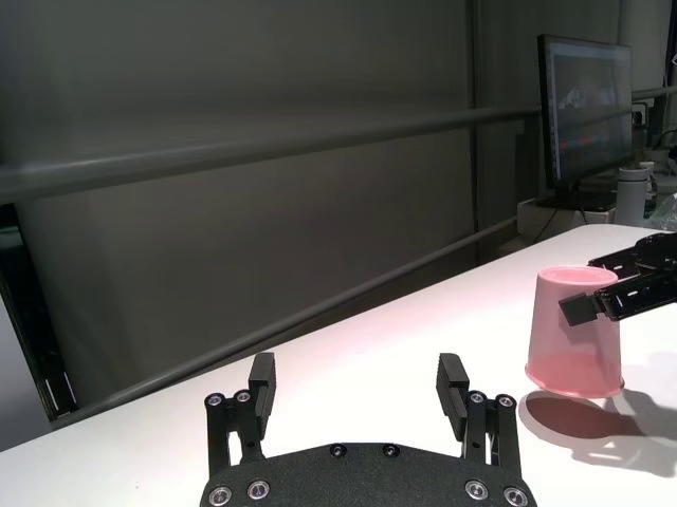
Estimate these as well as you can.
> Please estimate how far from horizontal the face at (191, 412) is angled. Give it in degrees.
0°
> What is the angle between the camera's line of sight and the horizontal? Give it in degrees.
17°
